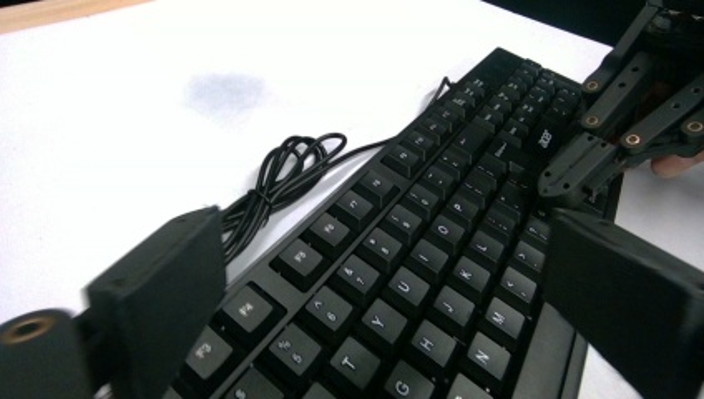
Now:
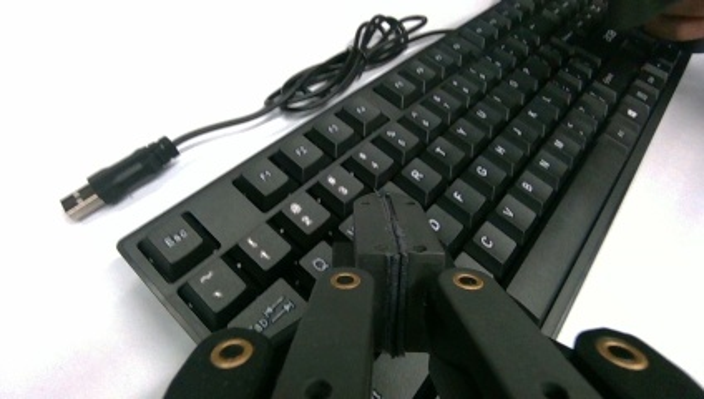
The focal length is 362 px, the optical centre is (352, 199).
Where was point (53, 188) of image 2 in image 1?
out of view
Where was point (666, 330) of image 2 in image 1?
out of view
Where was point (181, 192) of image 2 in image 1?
out of view
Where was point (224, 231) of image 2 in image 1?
out of view
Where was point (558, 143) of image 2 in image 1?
[497, 317]
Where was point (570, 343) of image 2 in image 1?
out of view
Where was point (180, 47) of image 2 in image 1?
[37, 201]
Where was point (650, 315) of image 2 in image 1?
out of view
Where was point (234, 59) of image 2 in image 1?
[109, 212]
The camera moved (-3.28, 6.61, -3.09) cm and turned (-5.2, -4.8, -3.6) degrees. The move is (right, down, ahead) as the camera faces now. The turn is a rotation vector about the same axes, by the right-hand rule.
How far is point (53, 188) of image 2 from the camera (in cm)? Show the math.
Same point in image 1: out of view, so can't triangulate
Depth by eye ≈ 14.5 cm
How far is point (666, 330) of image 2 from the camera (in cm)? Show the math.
Same point in image 1: out of view, so can't triangulate
Depth by eye ≈ 14.4 cm
